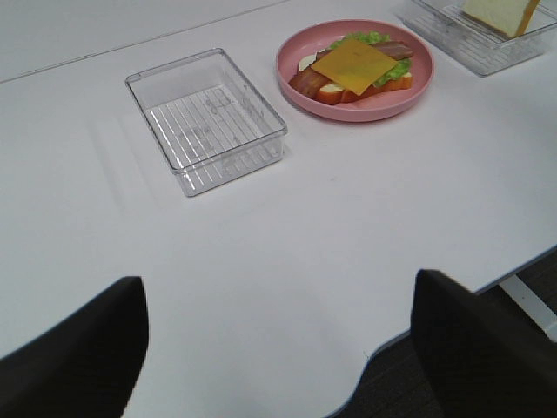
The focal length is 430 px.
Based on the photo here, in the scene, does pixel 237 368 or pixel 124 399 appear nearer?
pixel 124 399

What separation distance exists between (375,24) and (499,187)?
0.305m

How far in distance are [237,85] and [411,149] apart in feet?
0.764

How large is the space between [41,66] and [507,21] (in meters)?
0.690

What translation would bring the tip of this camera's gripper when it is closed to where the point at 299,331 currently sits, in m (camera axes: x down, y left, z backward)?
(0.088, -0.020, -0.246)

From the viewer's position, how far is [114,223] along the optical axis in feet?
1.476

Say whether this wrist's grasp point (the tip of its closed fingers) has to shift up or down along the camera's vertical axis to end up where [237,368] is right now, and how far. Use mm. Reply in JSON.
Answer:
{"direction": "down", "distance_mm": 112}

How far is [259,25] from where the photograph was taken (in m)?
0.705

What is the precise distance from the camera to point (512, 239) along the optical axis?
1.377ft

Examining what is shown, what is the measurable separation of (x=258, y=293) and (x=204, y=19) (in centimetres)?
51.6

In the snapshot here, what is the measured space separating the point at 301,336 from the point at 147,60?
479 mm

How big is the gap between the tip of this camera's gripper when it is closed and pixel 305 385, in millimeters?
250

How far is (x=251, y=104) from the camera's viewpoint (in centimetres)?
53.8

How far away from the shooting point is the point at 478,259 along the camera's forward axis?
0.406 metres

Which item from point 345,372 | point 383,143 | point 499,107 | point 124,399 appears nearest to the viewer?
point 124,399

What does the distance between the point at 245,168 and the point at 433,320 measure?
386 millimetres

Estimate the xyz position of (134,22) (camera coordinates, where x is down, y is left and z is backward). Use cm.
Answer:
(-28.1, 23.9, -72.6)

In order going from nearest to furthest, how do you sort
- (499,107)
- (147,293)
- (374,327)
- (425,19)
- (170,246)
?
(374,327) < (147,293) < (170,246) < (499,107) < (425,19)

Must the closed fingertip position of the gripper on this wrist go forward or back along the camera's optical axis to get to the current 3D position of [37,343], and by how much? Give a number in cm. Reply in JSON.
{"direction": "back", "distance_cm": 3.7}

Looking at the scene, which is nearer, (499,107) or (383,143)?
(383,143)

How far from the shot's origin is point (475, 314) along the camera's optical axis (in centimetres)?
9.1

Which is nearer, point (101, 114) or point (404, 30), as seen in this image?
point (101, 114)

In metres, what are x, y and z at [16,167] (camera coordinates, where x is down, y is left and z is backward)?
(-0.026, 0.305, -0.509)

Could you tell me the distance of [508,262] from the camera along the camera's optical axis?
40.3 cm

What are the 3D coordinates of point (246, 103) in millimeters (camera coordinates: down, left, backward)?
(-112, 39, -553)

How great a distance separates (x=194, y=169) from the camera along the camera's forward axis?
44.0 centimetres

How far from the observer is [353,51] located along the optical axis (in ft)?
1.893
